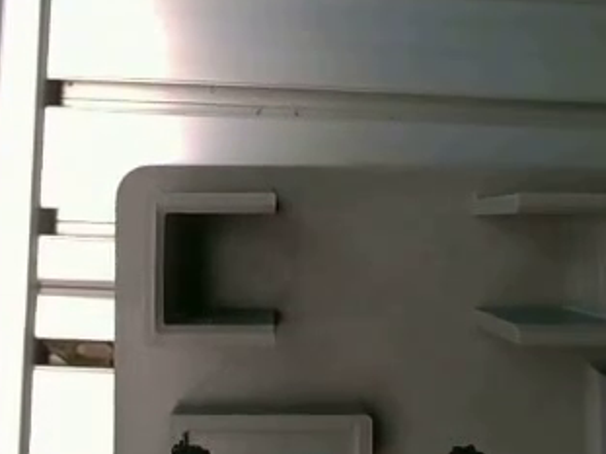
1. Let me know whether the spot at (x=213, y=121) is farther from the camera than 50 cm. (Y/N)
N.
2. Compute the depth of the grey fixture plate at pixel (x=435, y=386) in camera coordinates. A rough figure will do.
Approx. 23 cm.
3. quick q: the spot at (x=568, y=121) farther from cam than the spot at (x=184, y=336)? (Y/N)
Y.
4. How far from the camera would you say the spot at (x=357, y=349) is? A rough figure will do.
Approx. 23 cm.
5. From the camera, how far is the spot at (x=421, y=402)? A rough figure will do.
Approx. 23 cm.
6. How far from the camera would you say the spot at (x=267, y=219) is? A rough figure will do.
Approx. 23 cm.
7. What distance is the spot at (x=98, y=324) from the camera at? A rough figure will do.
Approx. 24 cm.
